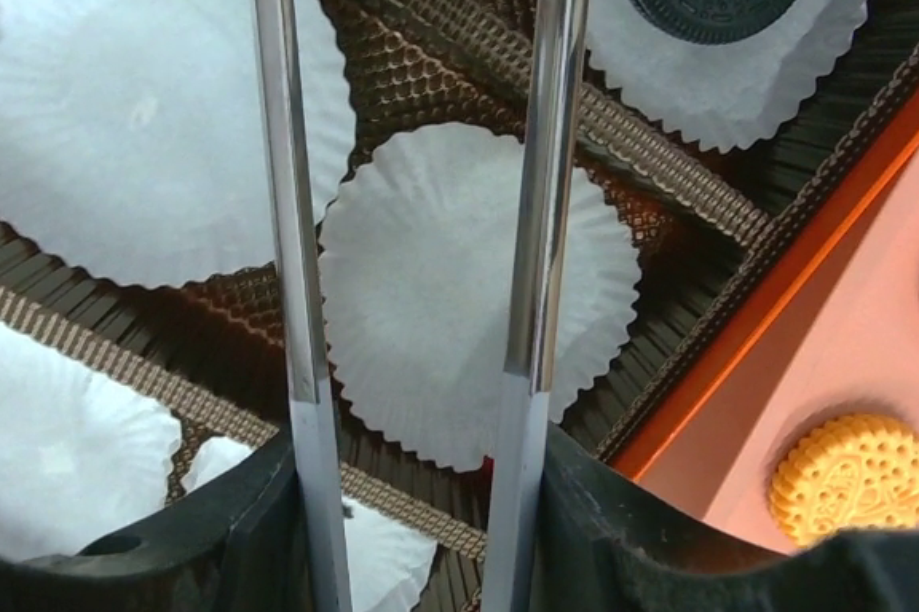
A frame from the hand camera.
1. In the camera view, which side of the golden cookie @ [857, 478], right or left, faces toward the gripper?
left
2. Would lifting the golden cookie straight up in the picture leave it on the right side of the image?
yes
